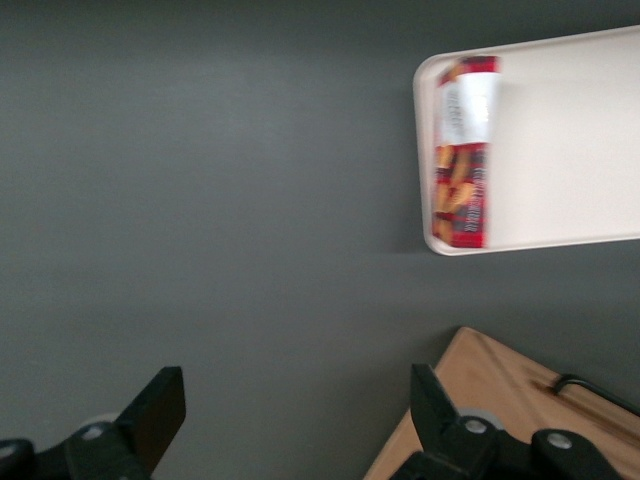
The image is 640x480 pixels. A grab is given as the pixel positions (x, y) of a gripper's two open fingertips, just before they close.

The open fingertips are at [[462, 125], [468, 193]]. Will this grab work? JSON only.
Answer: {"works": false, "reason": "too_narrow"}

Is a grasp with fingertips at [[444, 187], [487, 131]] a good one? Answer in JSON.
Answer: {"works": false, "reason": "slips"}

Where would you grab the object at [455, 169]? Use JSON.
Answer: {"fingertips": [[431, 161], [499, 158]]}

